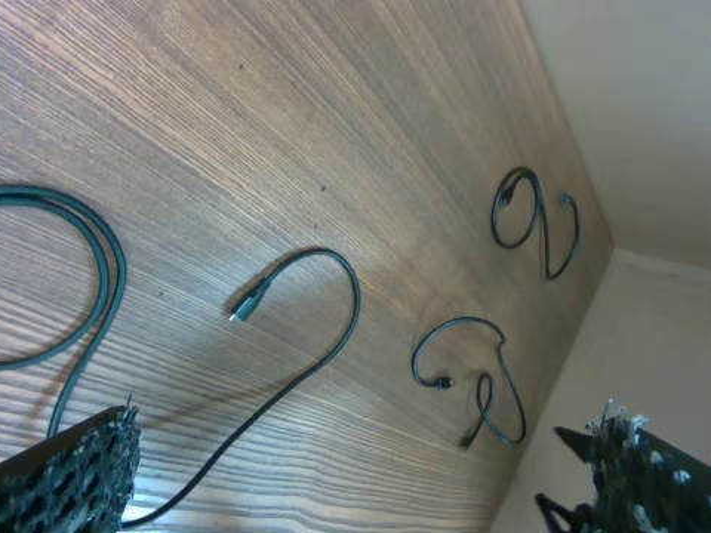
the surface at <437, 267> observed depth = 0.57 meters
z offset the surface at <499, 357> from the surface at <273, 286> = 0.33 meters
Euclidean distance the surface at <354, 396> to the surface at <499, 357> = 0.31 meters
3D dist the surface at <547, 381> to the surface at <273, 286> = 0.69 meters
